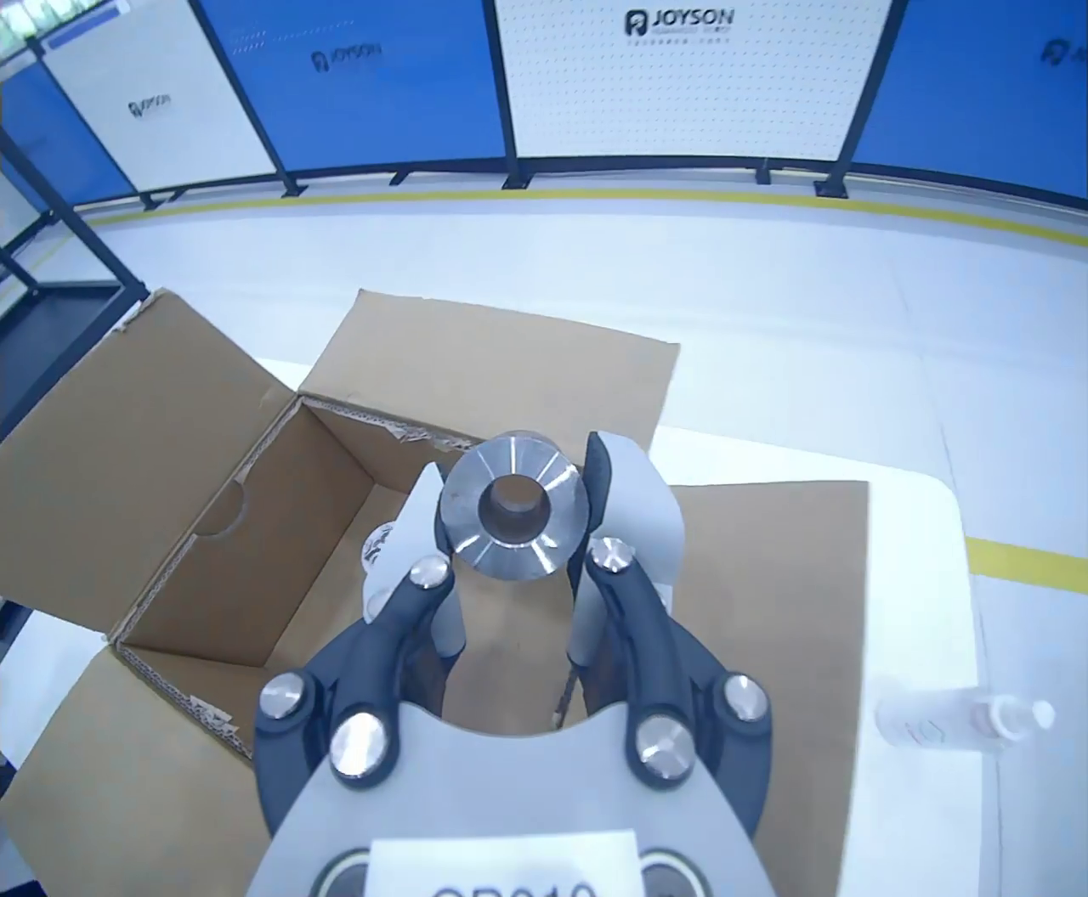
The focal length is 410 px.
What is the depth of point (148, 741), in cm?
22.5
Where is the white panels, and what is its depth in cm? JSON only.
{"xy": [690, 76], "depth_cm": 159.9}
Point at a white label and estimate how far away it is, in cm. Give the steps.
Location: (504, 863)
Endpoints: (370, 863), (641, 863)
Span in the image = 641 − 370 = 271 px
Real span ≈ 3.5 cm
Distance from the camera = focal length × real span / span in the image = 410 × 3.5 / 271 = 5.3 cm
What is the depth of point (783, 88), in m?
1.55
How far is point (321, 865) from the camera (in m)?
0.05
